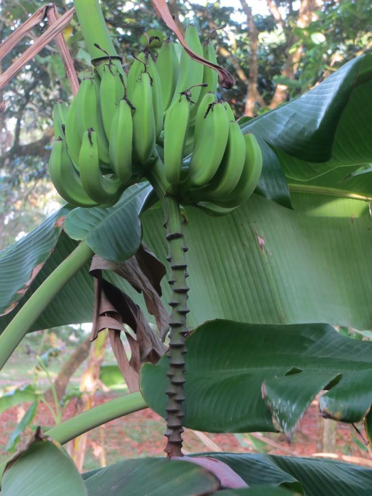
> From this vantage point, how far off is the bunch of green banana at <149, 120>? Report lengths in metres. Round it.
That's 1.25 m.
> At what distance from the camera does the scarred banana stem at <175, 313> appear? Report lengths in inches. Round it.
Approximately 47 in.
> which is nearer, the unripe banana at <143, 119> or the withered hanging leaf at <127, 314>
The unripe banana is nearer the lens.
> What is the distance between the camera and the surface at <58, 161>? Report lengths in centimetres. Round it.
Its depth is about 128 cm.
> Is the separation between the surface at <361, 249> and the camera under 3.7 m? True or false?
true
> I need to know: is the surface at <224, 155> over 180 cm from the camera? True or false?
false
